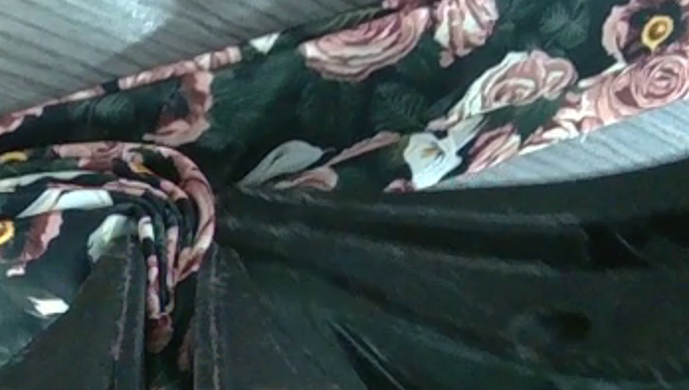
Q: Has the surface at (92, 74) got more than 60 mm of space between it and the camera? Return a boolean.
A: true
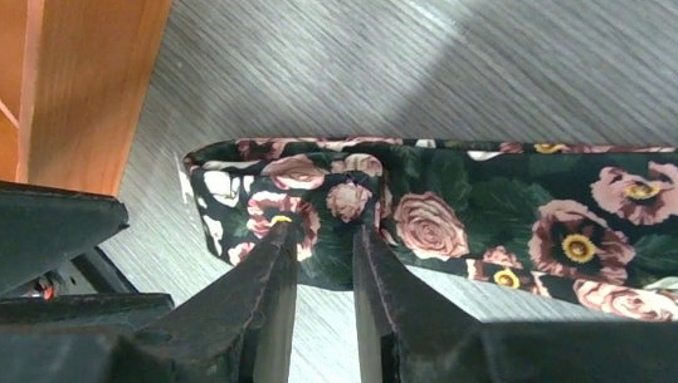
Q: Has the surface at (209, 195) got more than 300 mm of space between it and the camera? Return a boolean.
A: false
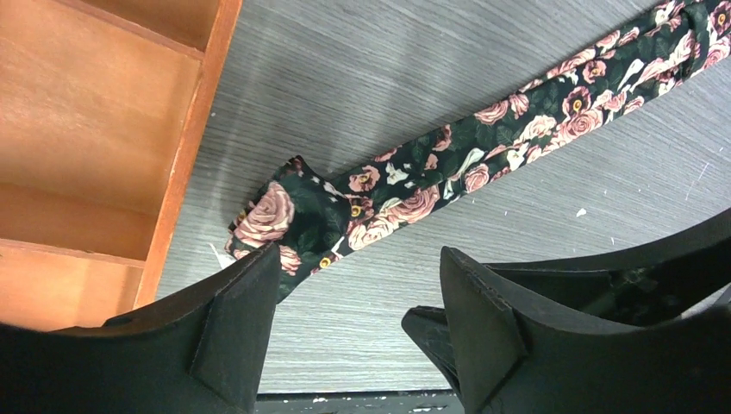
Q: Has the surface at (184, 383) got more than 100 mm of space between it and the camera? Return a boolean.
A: false
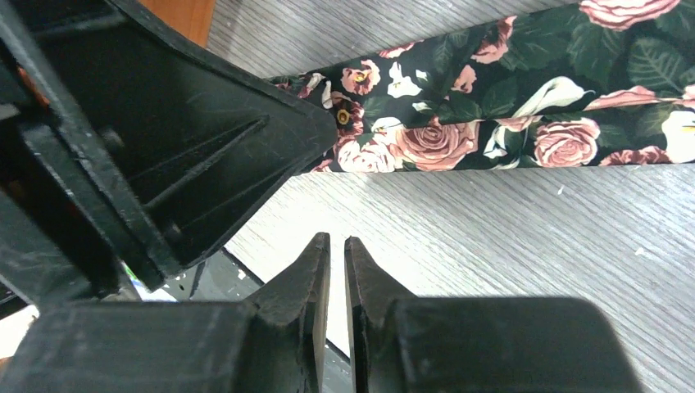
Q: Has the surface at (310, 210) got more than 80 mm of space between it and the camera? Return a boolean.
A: true
